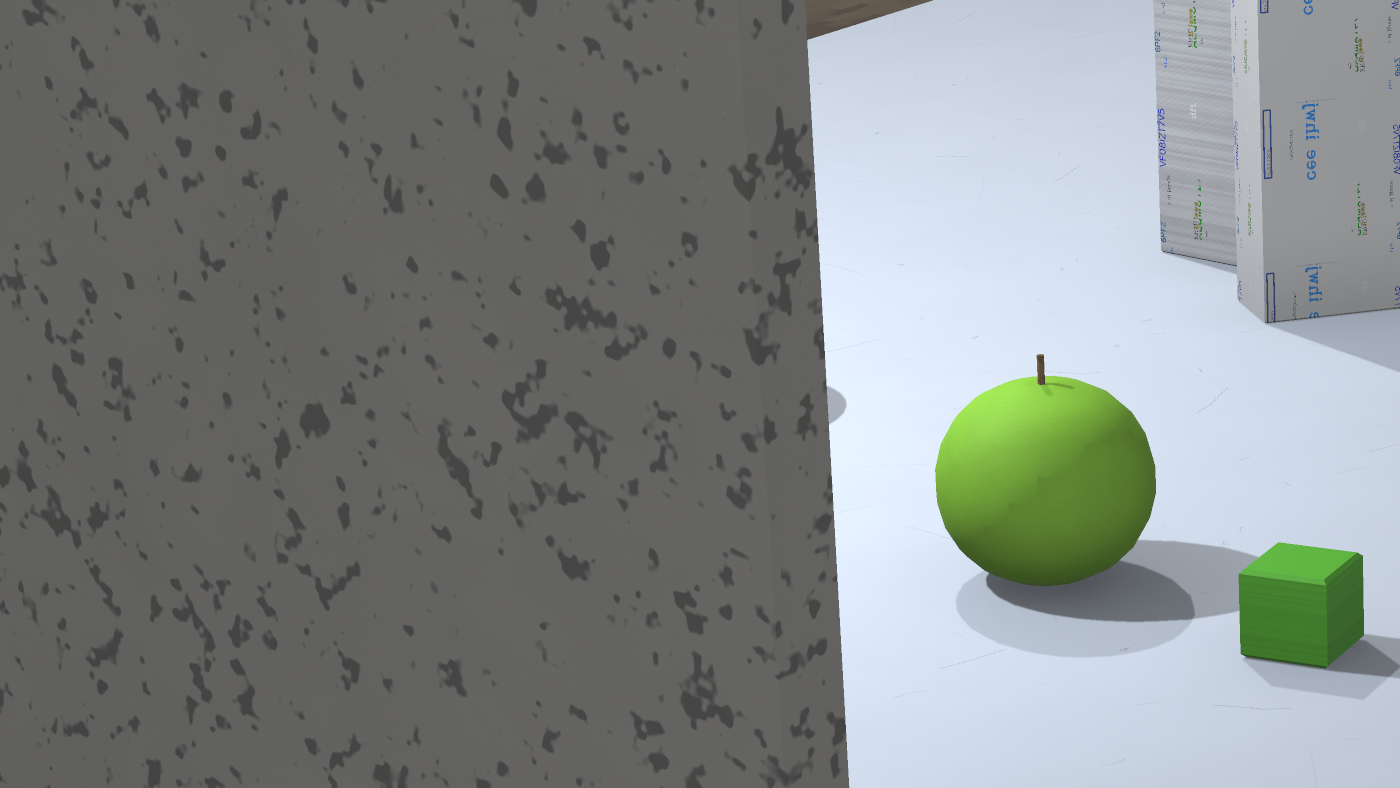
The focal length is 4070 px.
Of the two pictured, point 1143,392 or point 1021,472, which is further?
point 1143,392

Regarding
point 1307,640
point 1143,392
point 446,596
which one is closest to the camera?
point 446,596

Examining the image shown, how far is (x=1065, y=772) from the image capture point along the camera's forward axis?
1237 millimetres

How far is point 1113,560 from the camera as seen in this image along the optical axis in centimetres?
138.1

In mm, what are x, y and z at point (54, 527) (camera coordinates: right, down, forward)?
(-152, 32, 962)

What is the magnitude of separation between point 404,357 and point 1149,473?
55.7cm

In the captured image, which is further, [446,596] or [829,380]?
[829,380]

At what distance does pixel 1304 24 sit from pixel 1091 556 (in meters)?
0.359

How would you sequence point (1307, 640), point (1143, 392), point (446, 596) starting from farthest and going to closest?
1. point (1143, 392)
2. point (1307, 640)
3. point (446, 596)

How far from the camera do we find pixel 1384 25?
164.9 centimetres

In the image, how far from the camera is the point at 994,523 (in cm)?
136.5

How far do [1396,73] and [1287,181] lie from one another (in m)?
0.062

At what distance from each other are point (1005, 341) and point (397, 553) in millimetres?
818

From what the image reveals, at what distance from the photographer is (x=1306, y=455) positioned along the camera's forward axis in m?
1.511

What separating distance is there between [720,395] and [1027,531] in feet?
1.862

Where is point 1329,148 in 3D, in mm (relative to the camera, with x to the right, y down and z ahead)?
(256, -100, 1660)

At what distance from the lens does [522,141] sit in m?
0.824

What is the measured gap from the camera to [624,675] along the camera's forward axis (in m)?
0.845

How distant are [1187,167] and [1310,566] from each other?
0.484 metres

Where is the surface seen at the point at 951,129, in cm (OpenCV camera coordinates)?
(12.6, -13.2, 203.4)

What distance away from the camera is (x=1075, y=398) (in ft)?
4.504

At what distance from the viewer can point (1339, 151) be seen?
1.661m
